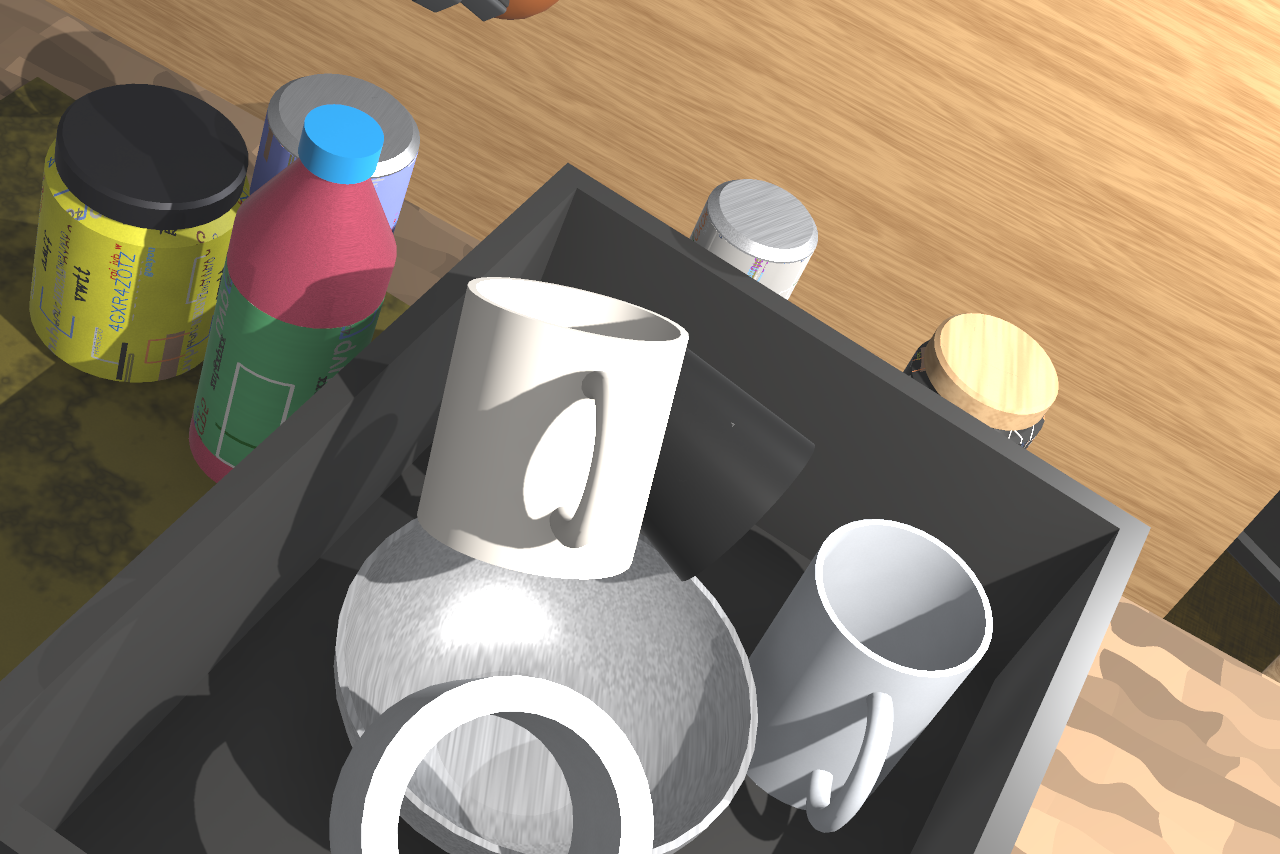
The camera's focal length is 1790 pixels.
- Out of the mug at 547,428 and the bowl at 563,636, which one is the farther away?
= bowl
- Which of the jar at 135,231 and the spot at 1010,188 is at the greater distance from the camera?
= spot at 1010,188
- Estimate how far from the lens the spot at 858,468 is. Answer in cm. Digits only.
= 80.6
